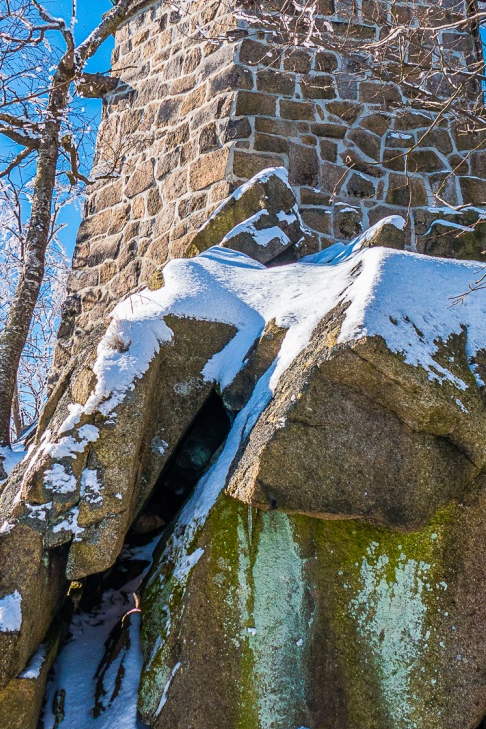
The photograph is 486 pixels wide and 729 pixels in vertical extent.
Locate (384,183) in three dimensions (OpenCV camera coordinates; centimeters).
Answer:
(94, -121, 503)

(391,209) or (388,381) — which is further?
(391,209)

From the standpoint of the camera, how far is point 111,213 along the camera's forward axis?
5.88 m

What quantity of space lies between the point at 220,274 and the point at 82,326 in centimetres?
266

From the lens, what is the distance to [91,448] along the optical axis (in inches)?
100

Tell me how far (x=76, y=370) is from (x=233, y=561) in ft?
2.99

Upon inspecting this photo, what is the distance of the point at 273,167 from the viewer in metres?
4.41

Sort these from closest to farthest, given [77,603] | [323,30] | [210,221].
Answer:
1. [77,603]
2. [210,221]
3. [323,30]

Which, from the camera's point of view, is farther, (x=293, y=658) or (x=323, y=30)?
(x=323, y=30)

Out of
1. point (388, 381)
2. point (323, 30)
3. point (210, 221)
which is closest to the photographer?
point (388, 381)

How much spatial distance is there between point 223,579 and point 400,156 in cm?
354

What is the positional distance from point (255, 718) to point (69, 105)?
4259 millimetres

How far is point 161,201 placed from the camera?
5425 millimetres

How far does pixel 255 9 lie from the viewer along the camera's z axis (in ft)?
14.6

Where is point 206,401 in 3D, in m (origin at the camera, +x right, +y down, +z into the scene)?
(-0.14, 0.13, 2.99)

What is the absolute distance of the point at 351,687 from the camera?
2.35 meters

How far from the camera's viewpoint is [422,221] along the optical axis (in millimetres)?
4914

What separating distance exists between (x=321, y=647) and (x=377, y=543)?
0.35m

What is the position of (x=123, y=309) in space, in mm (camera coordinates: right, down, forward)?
(-459, -218, 3007)

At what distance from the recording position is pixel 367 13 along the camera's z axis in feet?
17.1

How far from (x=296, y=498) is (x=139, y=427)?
64 centimetres

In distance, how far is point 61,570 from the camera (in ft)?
8.58

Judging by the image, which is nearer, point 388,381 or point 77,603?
point 388,381
